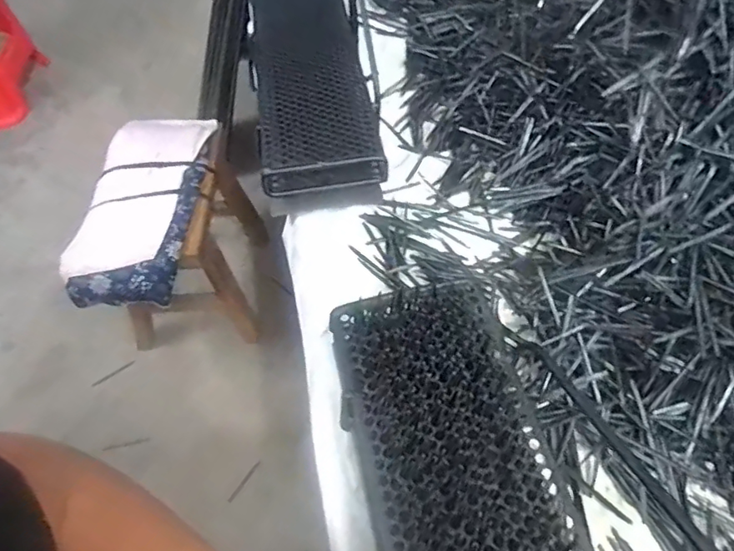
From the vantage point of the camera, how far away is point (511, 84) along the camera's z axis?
731 millimetres

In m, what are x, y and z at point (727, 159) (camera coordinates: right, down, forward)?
(0.355, -0.115, 0.528)

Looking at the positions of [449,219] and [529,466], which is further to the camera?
[449,219]

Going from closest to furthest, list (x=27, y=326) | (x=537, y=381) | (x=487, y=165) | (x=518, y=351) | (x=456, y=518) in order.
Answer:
1. (x=456, y=518)
2. (x=518, y=351)
3. (x=537, y=381)
4. (x=487, y=165)
5. (x=27, y=326)

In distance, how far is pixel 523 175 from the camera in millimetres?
690

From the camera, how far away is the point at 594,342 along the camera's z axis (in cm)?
53.2

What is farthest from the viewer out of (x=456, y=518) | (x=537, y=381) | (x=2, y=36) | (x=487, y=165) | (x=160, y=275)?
(x=2, y=36)

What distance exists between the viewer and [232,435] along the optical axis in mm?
1021

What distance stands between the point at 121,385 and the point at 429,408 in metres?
0.84

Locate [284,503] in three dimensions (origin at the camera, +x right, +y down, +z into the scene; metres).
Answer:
(-0.166, 0.456, 1.067)

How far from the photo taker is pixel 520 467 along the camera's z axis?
41.0cm

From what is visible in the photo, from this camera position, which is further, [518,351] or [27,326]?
[27,326]

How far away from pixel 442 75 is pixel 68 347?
89.2cm

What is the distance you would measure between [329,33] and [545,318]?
0.84 metres

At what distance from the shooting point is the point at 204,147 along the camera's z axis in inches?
38.90

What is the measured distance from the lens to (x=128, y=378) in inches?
42.38

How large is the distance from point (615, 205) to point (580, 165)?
8.2cm

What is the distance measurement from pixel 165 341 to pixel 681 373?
0.94m

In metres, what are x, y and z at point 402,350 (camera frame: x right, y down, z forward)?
(0.030, 0.064, 0.459)

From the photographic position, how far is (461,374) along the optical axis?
448 millimetres

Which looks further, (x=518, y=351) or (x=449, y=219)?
(x=449, y=219)

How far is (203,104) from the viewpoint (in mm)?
1270

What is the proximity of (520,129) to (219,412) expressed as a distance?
75.5cm
